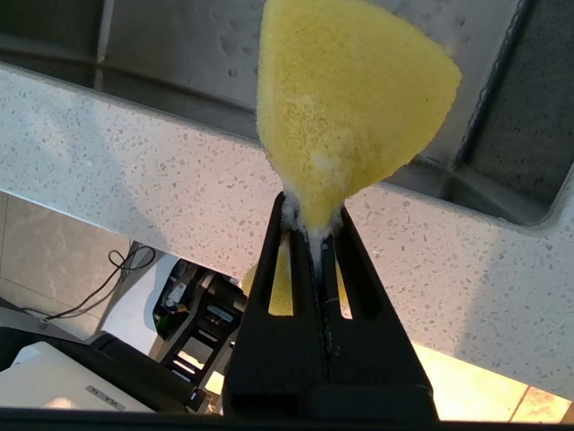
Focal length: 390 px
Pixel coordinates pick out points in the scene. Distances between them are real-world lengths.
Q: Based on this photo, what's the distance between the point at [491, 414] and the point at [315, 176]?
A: About 1429 mm, straight-line.
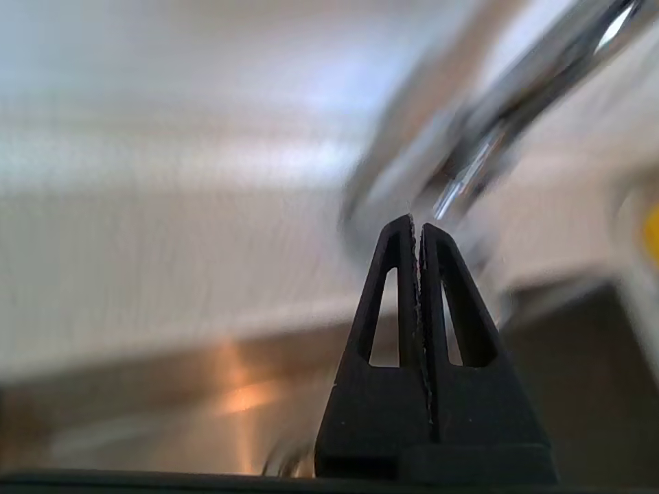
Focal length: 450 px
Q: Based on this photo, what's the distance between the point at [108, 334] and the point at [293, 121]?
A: About 157 mm, straight-line.
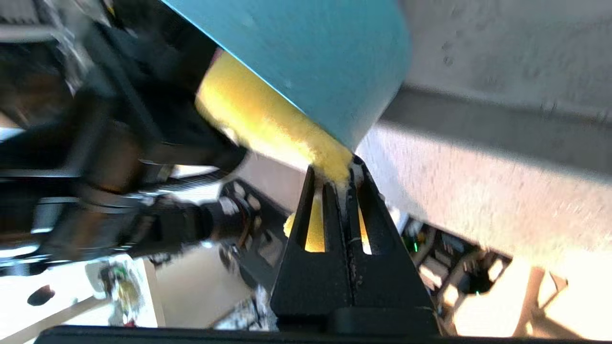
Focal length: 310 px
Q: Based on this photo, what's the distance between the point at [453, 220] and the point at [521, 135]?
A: About 120 mm, straight-line.
